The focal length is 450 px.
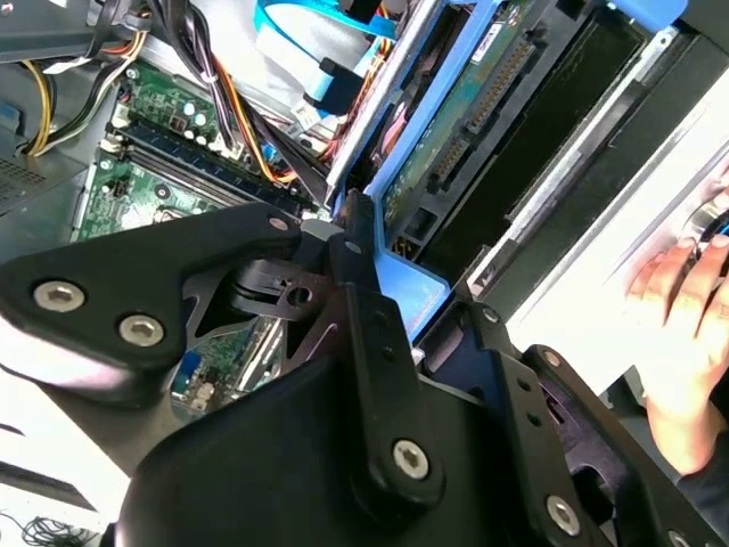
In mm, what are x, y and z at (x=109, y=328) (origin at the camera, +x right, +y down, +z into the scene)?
(-36, 8, 64)

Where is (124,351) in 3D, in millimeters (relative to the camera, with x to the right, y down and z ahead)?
(-33, 11, 62)

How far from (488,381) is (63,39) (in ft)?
0.843

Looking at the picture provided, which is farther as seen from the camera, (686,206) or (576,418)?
(686,206)

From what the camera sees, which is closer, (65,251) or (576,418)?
(65,251)

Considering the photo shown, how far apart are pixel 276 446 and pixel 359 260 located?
58 mm

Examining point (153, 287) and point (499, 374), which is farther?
point (499, 374)

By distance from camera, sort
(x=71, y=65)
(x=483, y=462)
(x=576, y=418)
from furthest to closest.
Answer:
(x=71, y=65), (x=576, y=418), (x=483, y=462)

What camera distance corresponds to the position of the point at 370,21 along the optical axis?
194mm

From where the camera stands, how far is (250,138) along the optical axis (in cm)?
27.7

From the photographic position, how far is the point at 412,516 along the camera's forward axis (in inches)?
2.37

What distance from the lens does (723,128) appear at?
1.118ft

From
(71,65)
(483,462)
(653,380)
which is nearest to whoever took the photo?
(483,462)

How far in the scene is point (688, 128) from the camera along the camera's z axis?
341mm

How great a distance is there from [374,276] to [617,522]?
0.228 feet

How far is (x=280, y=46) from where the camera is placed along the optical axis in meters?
0.139

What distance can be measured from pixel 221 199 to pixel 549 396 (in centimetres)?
29.1

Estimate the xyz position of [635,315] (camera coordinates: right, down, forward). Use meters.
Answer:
(0.247, 0.040, 0.406)

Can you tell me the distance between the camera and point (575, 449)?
101mm

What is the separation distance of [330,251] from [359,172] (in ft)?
0.312

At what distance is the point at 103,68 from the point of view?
300 millimetres

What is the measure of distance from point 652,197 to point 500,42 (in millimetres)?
311

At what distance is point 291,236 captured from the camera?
0.109 m
